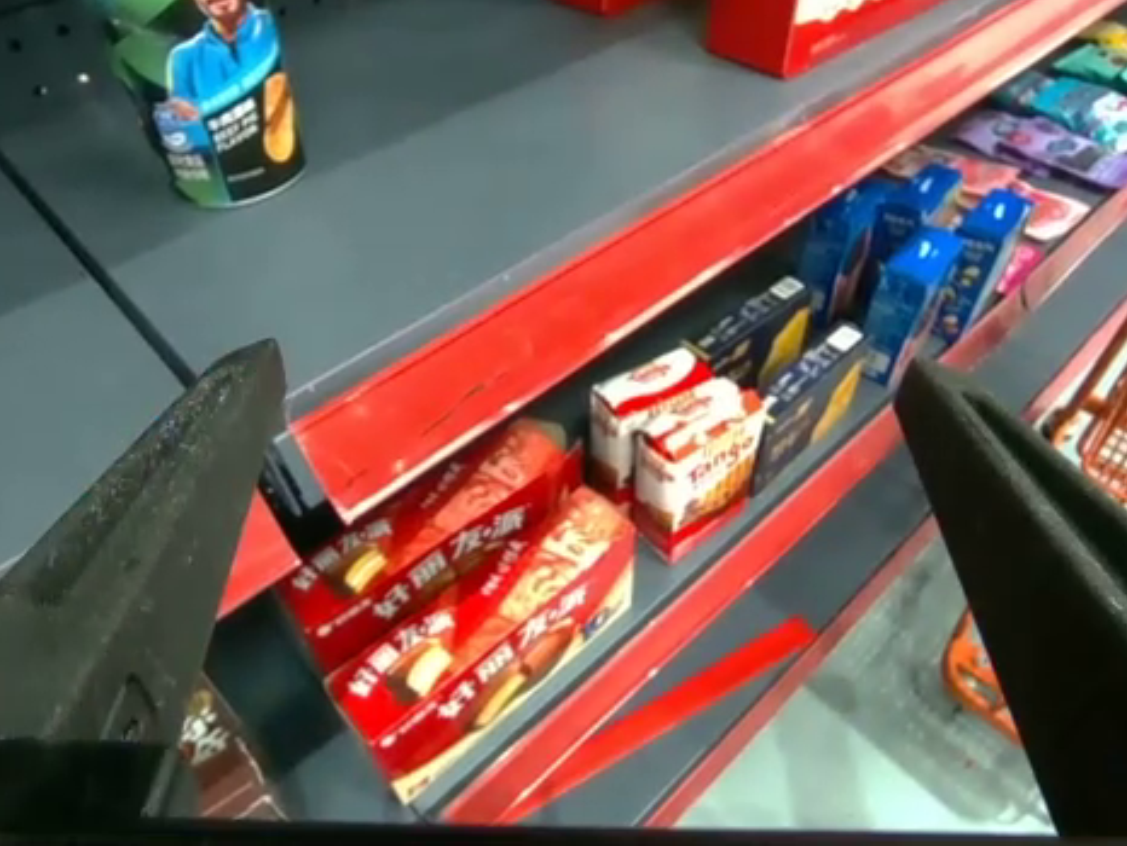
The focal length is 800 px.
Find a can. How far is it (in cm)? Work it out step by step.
Pixel: (192, 32)
Edge pixels: (136, 101), (279, 44)
Apparent span = √((279 − 136)² + (101 − 44)²) = 154 px
Actual span ≈ 6.0 cm
Depth = focal length × actual span ÷ apparent span = 800 × 6.0 ÷ 154 = 31.2 cm
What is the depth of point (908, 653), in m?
1.126
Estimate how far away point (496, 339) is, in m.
0.308
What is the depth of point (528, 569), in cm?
55.5
